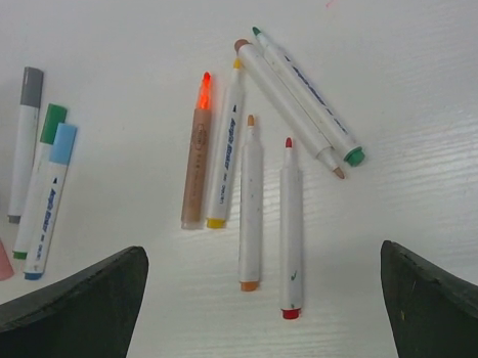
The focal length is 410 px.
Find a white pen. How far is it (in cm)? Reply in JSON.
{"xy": [231, 106], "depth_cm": 26.3}
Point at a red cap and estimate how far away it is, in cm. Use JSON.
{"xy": [291, 314], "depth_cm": 24.9}
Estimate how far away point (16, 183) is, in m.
0.31
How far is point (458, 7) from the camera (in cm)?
23.3
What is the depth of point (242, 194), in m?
0.26
